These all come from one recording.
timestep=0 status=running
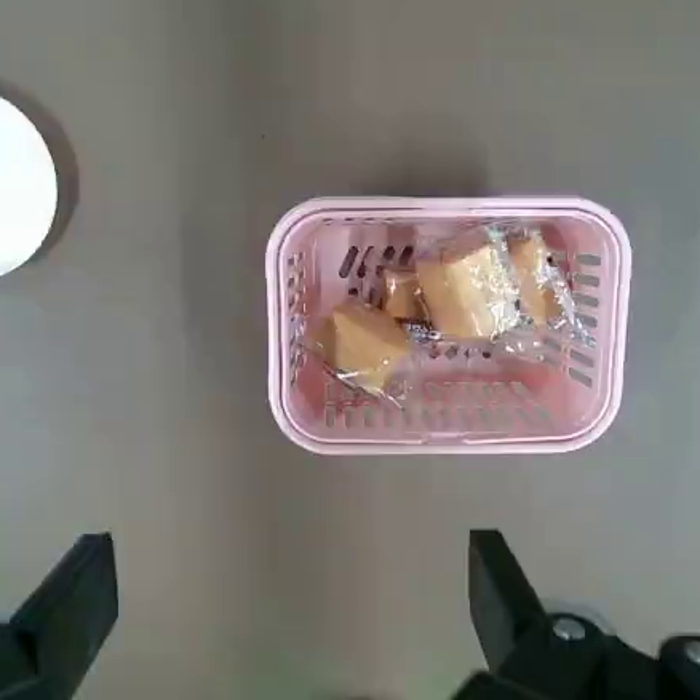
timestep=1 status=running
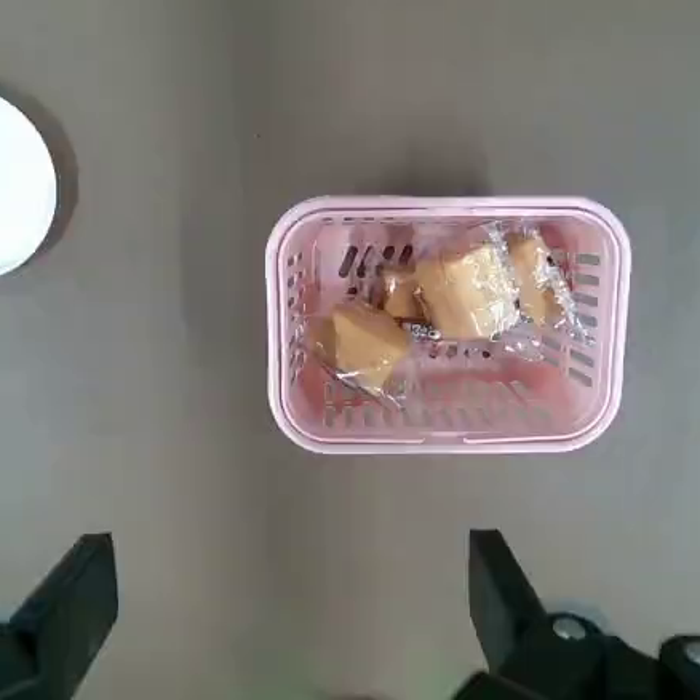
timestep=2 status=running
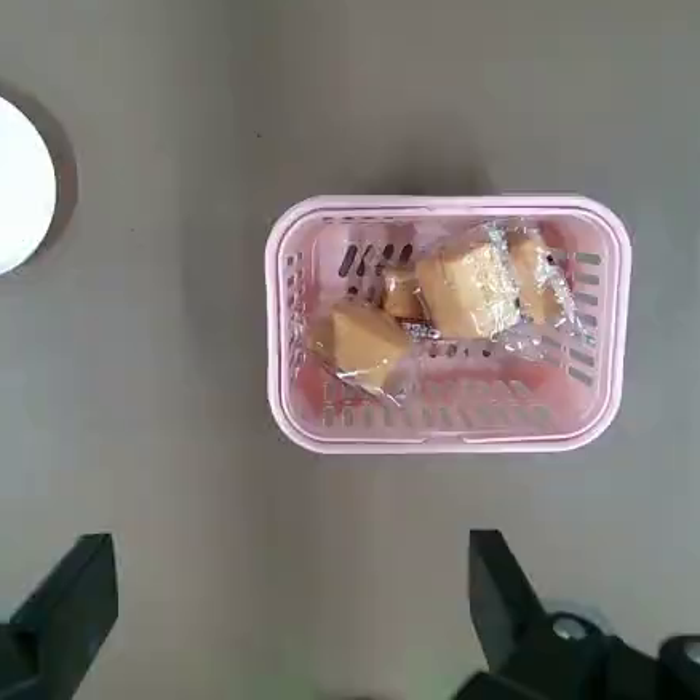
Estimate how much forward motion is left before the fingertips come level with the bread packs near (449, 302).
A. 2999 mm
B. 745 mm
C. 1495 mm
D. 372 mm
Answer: D. 372 mm
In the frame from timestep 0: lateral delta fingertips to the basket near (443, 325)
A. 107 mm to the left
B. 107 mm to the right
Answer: B. 107 mm to the right
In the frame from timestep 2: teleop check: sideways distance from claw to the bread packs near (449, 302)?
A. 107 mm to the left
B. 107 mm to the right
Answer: B. 107 mm to the right
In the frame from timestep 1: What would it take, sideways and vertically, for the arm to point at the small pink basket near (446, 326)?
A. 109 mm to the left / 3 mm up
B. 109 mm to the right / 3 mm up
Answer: B. 109 mm to the right / 3 mm up
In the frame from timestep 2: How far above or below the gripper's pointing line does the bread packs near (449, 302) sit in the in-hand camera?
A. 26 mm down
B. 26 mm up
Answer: B. 26 mm up
